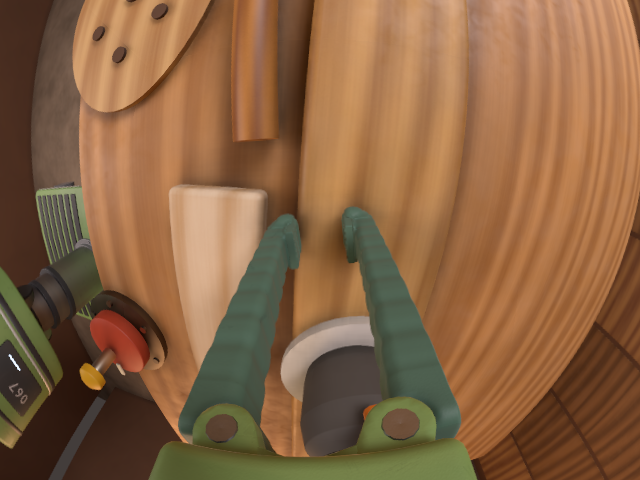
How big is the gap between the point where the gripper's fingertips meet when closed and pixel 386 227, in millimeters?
64

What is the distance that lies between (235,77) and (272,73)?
0.033 metres

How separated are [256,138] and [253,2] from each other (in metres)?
0.137

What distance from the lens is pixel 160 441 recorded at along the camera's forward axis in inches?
52.94

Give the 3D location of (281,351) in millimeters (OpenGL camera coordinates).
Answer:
(-56, -162, -345)

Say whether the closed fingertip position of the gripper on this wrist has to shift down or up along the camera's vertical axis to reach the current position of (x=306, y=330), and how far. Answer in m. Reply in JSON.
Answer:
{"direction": "down", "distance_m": 0.111}

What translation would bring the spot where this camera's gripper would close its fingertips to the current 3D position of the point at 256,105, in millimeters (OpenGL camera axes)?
(-55, 109, 40)

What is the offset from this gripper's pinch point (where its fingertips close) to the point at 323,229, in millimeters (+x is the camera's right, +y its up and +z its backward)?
(2, 4, -8)

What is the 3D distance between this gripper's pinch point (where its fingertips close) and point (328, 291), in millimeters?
69

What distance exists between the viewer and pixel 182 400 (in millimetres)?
412

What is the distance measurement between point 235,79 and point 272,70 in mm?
34

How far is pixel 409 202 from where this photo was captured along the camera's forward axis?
23.2cm

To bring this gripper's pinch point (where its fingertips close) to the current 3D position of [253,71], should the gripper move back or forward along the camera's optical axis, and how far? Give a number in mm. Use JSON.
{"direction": "back", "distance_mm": 52}

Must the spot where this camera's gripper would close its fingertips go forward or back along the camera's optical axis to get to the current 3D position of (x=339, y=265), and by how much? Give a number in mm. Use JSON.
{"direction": "forward", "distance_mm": 22}

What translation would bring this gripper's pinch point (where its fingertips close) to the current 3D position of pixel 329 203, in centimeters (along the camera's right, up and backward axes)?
(0.8, 2.8, 0.1)

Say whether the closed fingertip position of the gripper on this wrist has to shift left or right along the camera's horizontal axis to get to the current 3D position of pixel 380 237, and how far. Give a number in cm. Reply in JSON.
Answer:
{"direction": "right", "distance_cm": 4.0}

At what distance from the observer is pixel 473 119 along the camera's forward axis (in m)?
0.231

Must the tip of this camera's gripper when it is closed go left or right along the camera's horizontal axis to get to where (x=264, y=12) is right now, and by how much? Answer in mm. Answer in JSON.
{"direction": "left", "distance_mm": 51}

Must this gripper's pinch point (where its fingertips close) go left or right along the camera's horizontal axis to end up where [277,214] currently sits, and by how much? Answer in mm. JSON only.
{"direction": "left", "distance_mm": 47}

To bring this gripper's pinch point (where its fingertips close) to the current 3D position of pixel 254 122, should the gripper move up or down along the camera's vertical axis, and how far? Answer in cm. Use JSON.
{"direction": "up", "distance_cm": 9.5}
